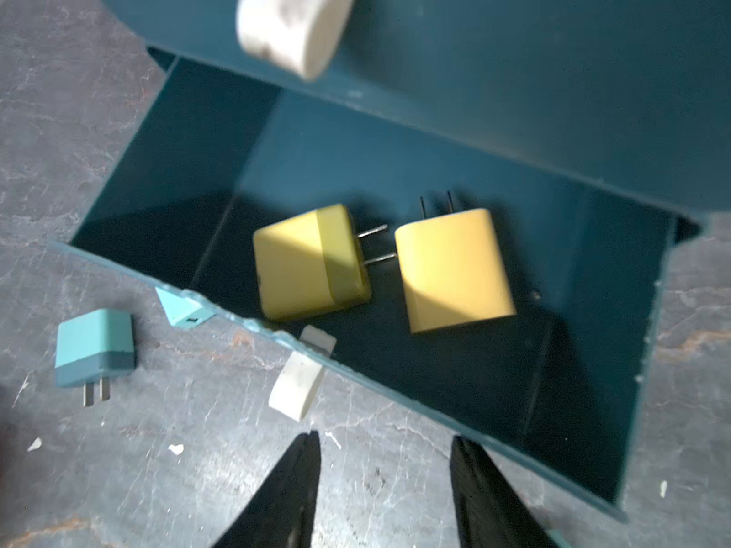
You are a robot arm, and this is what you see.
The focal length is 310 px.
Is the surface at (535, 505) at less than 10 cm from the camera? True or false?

False

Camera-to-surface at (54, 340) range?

27.2 cm, roughly.

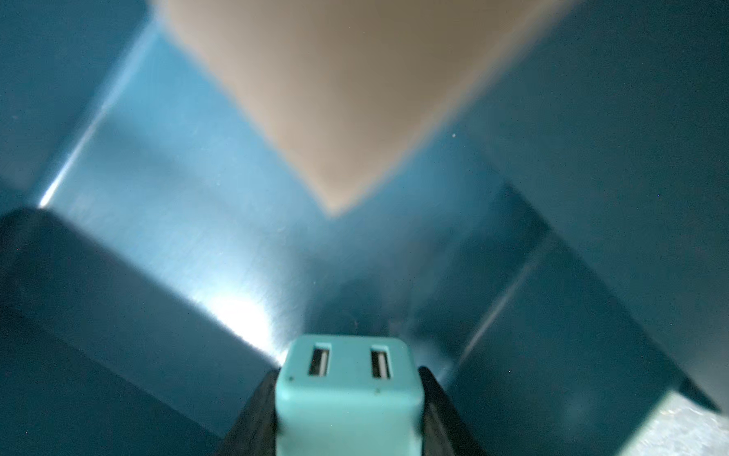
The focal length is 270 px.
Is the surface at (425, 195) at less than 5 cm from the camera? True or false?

False

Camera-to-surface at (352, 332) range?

12.0 cm, roughly.

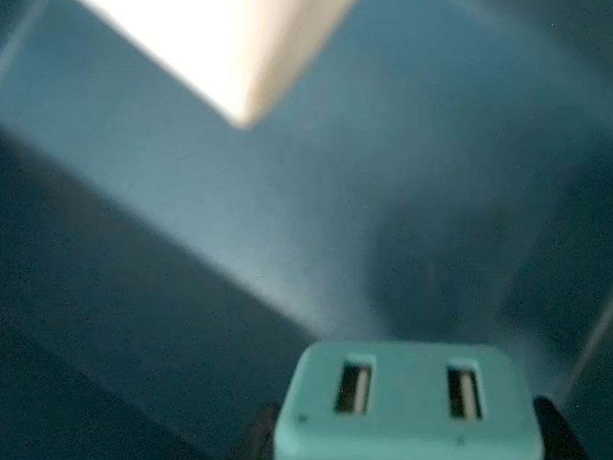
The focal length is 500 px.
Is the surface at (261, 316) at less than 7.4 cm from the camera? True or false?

False

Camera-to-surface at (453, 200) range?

13.3 cm, roughly.

